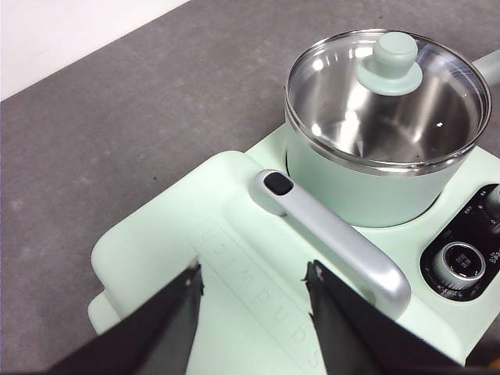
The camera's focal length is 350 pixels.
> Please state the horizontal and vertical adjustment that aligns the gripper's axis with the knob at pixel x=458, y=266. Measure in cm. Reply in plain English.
The gripper should go 15.8 centimeters to the right and 8.4 centimeters down.
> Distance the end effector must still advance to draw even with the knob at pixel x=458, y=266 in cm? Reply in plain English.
The knob at pixel x=458, y=266 is 13.5 centimeters ahead.
